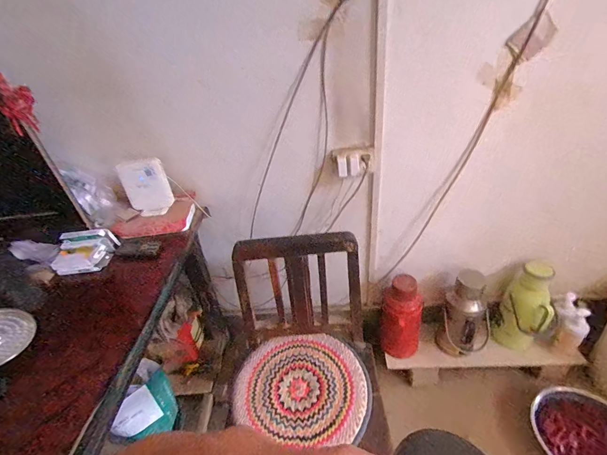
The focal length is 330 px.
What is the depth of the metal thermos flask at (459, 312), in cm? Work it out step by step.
Endpoints: (477, 270), (458, 356)
Actual size ≈ 36.2 cm
Size in the image = sqrt((477 - 458)^2 + (356 - 270)^2) = 88 px
Depth = focal length * actual size / size in the image = 330 * 36.2 / 88 = 135.8 cm
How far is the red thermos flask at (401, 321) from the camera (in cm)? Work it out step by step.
Endpoints: (405, 273), (397, 358)
Actual size ≈ 36.4 cm
Size in the image = sqrt((405 - 397)^2 + (358 - 273)^2) = 85 px
Depth = focal length * actual size / size in the image = 330 * 36.4 / 85 = 141.3 cm
